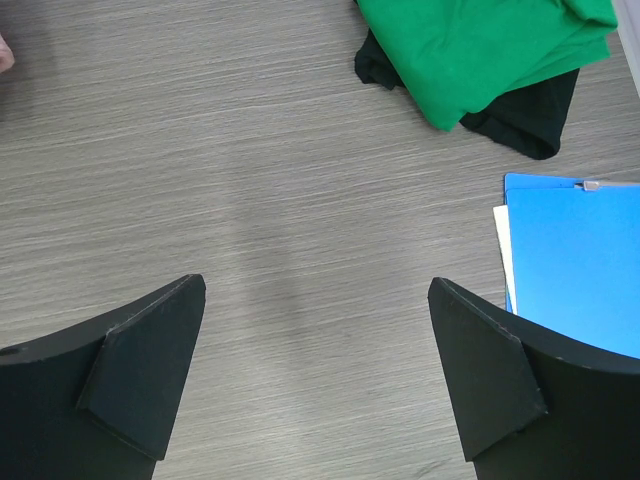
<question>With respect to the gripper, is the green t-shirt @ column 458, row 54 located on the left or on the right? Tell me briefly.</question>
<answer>My answer: right.</answer>
